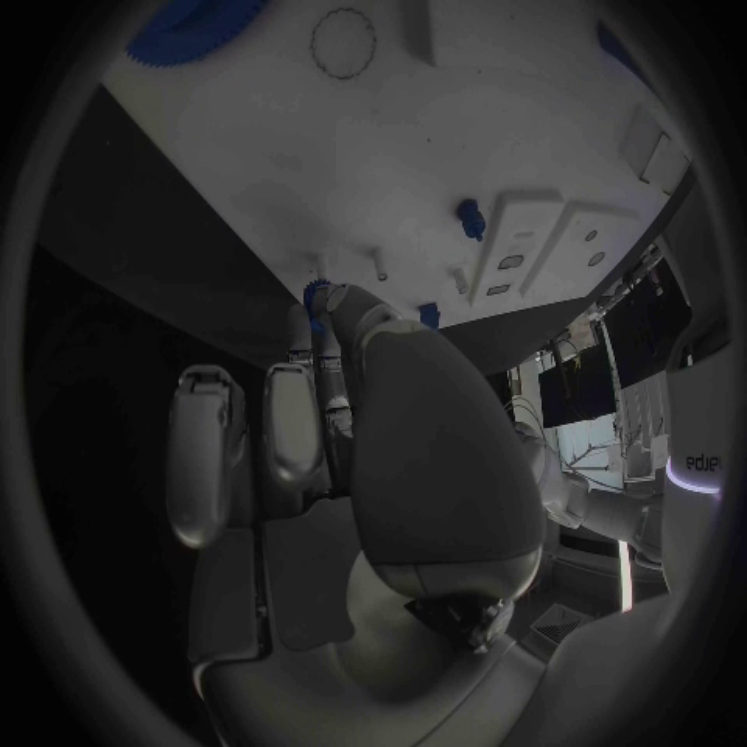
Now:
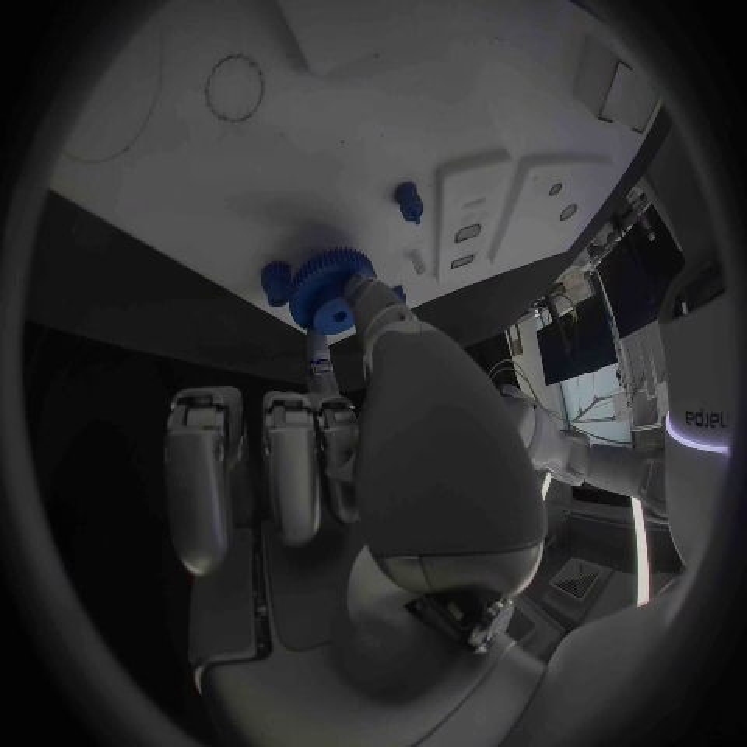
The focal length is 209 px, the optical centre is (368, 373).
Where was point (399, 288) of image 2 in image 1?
[433, 305]
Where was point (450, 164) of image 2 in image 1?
[511, 192]
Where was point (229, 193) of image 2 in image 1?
[299, 154]
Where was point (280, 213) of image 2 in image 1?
[346, 195]
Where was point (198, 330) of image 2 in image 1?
[219, 307]
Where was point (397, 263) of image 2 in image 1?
[440, 279]
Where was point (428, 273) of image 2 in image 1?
[466, 294]
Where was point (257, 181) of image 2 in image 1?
[333, 151]
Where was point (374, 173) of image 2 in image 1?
[445, 182]
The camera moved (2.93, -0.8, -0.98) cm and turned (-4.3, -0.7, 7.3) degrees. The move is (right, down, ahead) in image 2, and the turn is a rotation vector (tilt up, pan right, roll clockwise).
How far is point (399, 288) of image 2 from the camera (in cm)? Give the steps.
Match in image 1: (433, 305)
Lens distortion: too large to triangulate
Depth by eye ≈ 20.6 cm
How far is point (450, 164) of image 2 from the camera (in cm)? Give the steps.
Match in image 1: (511, 192)
Lens distortion: too large to triangulate
Depth by eye ≈ 9.6 cm
